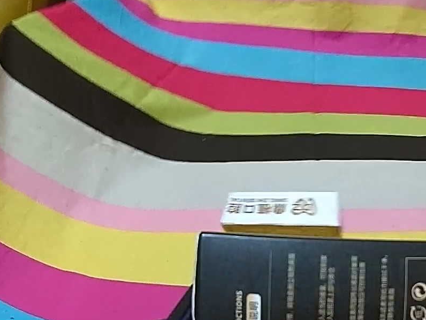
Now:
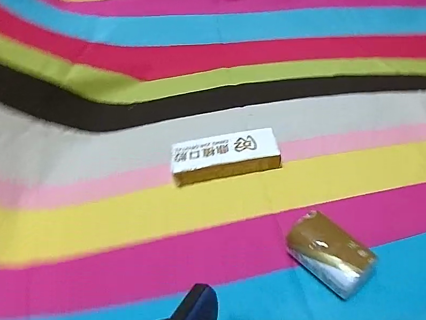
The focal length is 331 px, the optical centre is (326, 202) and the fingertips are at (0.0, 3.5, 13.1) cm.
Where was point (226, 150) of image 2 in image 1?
[283, 210]
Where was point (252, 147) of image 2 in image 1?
[311, 212]
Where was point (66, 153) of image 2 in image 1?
[129, 173]
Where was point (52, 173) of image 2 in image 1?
[111, 190]
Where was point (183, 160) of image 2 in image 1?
[236, 212]
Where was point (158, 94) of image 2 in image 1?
[236, 130]
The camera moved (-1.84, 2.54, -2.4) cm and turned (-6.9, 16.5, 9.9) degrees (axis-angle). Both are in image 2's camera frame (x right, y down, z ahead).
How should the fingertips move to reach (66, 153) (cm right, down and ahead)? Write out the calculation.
Same point in image 1: (129, 173)
Lens distortion: too large to triangulate
Depth ≈ 21.1 cm
Right of the camera ≈ -21.7 cm
Down from the camera ≈ -4.1 cm
Offset = (right, down, depth) - fingertips = (-21.7, -4.1, 21.1) - (0.0, 3.5, 13.1) = (-21.7, -7.6, 8.0) cm
Would the fingertips close on that exact spot? no
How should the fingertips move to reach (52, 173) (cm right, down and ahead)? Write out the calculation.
Same point in image 1: (111, 190)
Lens distortion: too large to triangulate
Depth ≈ 19.7 cm
Right of the camera ≈ -21.9 cm
Down from the camera ≈ -2.3 cm
Offset = (right, down, depth) - fingertips = (-21.9, -2.3, 19.7) - (0.0, 3.5, 13.1) = (-21.9, -5.8, 6.6) cm
Would the fingertips close on that exact spot? no
